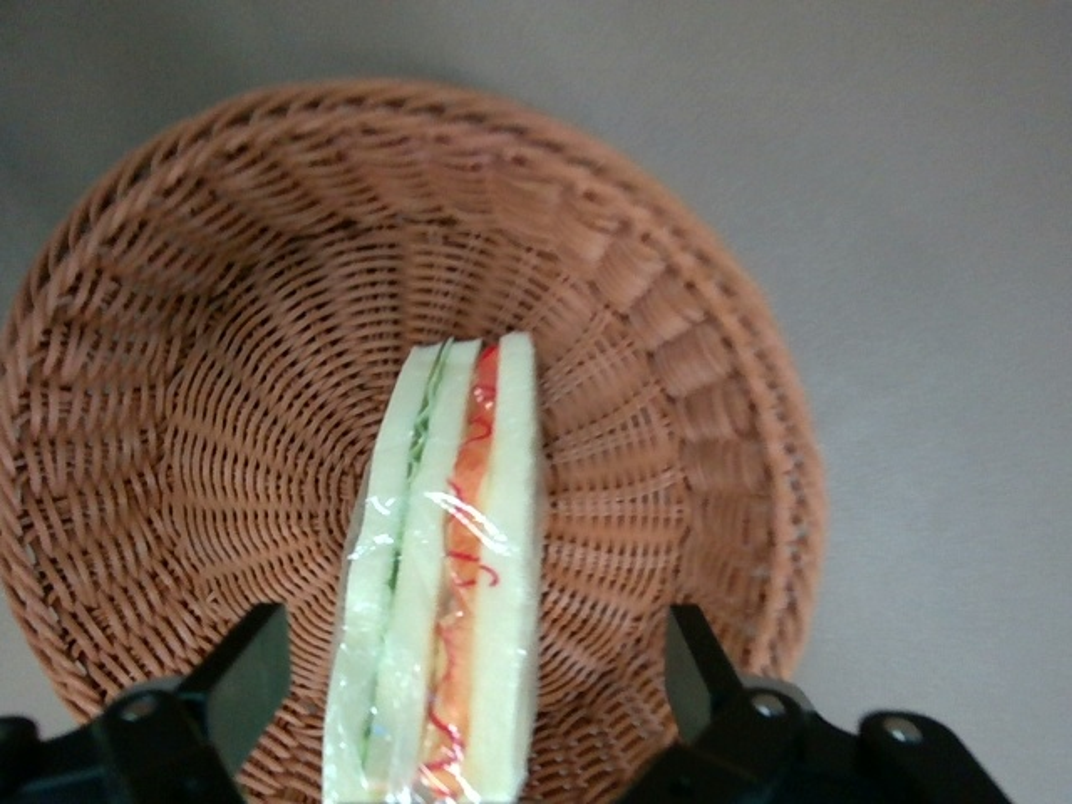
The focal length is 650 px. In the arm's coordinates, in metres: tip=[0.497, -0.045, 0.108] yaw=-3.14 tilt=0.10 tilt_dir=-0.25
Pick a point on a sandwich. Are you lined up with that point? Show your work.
Sandwich: pixel (443, 570)
Where the gripper would land: (499, 599)
Gap right in the image: about -0.016 m
Gap up in the image: about 0.007 m
Image right, in the arm's axes = (cos(yaw), sin(yaw)) = (cos(-3.14), sin(-3.14)) = (-1.000, -0.002)
Image up, in the arm's axes = (-sin(yaw), cos(yaw)) = (0.002, -1.000)
Move = gap right * image right + gap up * image up = -0.016 * (-1.000, -0.002) + 0.007 * (0.002, -1.000) = (0.016, -0.007) m
Target = tip + move = (0.497, -0.045) + (0.016, -0.007) = (0.513, -0.052) m
Length of the move = sqrt(0.016^2 + (-0.007)^2) = 0.017 m
Lined up (within 0.02 m)? 0.017 < 0.02, so yes
